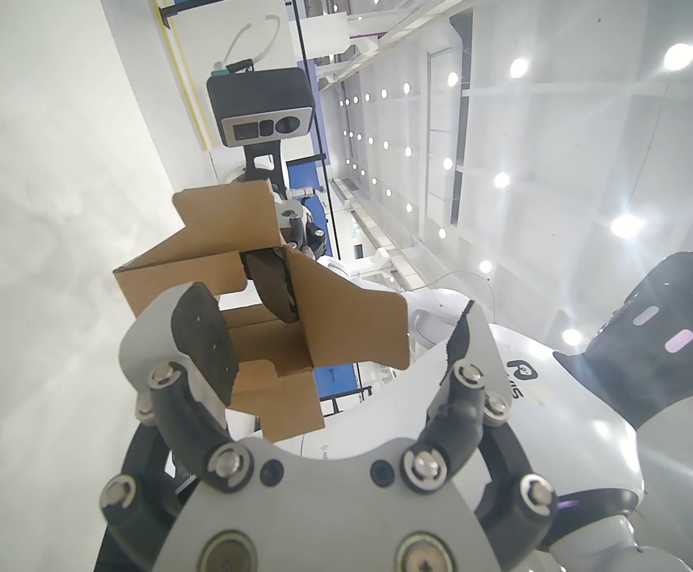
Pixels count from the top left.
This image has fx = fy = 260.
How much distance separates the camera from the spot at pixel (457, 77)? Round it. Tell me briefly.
Estimated at 4.2 m.
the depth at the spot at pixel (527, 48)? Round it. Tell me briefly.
3.1 m.
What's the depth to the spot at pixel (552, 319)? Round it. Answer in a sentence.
The spot at pixel (552, 319) sits about 3.8 m away.
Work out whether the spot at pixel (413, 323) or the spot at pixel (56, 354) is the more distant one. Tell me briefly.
The spot at pixel (413, 323), I'd say.
